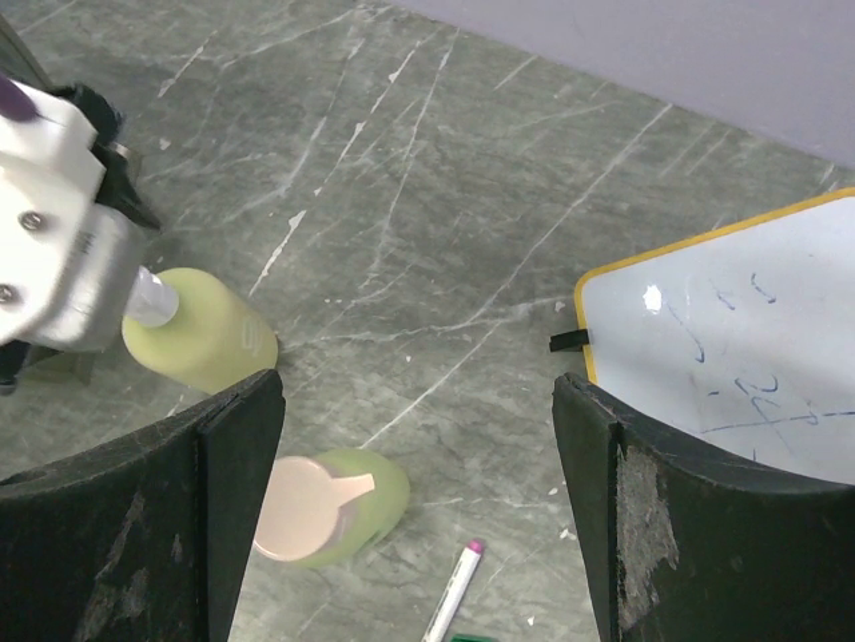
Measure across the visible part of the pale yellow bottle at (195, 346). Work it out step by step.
Actual size ≈ 7.6 cm
Edge pixels: (181, 383), (221, 283)
Size in pixels = √((221 − 181)² + (383 − 283)²) = 108 px
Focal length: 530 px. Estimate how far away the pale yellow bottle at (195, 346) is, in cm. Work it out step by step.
Distance from the camera = focal length × actual size ÷ size in pixels = 530 × 7.6 ÷ 108 = 37.3 cm
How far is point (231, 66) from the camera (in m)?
0.579
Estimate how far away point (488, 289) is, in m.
0.476
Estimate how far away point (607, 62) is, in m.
0.531
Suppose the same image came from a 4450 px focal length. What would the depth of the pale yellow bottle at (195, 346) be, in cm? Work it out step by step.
Distance from the camera = focal length × actual size ÷ size in pixels = 4450 × 7.6 ÷ 108 = 313.1 cm
